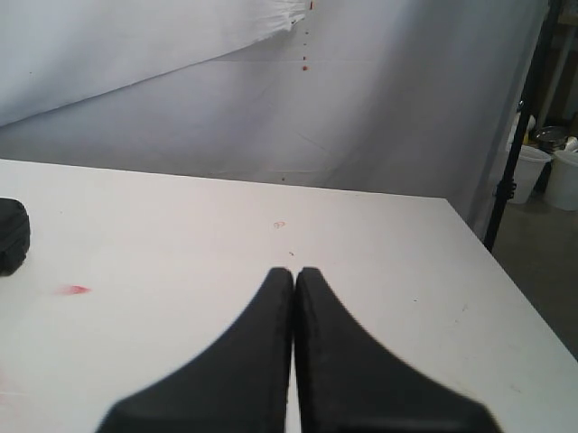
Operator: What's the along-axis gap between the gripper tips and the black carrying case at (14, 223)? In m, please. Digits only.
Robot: 0.300
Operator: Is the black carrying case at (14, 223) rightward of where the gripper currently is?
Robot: no
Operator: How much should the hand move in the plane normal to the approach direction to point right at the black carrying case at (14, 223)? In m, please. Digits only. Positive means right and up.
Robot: -0.262, -0.100
